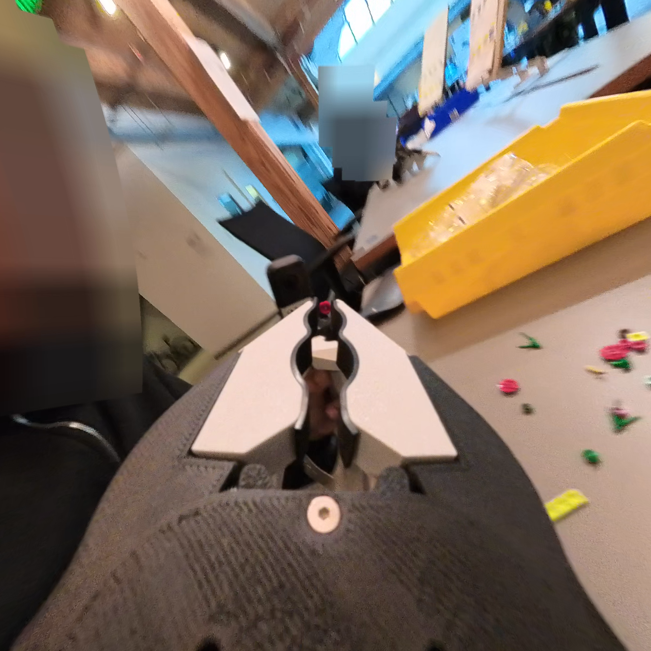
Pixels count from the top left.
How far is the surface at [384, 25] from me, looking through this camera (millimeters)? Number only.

4780

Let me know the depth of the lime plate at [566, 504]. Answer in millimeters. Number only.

168

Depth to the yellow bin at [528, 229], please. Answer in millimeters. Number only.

303

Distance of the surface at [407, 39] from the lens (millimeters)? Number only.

4774

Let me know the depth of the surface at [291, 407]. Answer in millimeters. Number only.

75

